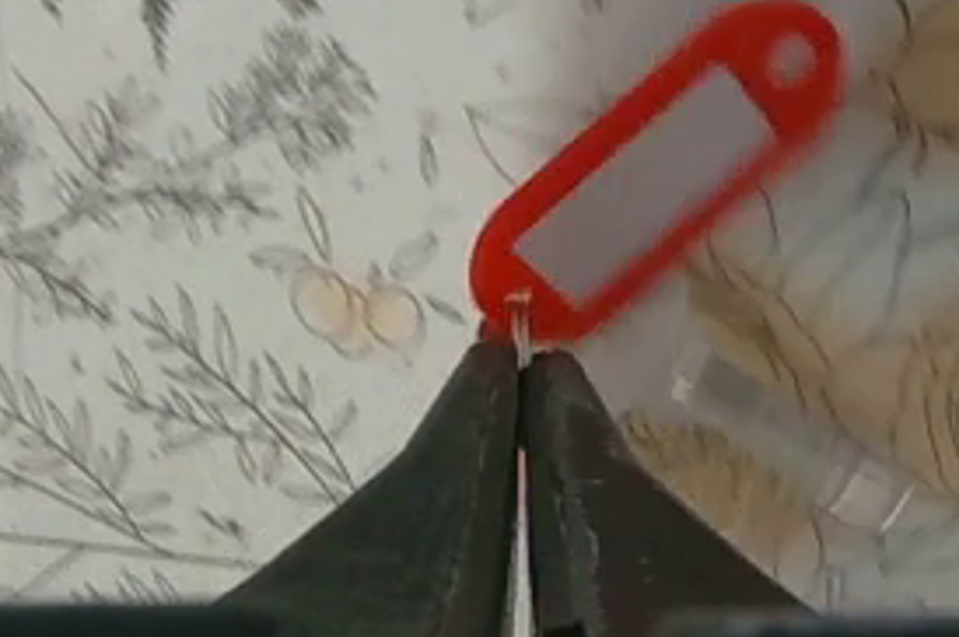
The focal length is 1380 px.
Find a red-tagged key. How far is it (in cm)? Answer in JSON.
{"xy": [740, 96], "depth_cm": 15.4}
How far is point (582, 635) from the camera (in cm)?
7.6
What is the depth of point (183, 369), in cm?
19.2
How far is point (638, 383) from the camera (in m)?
0.169
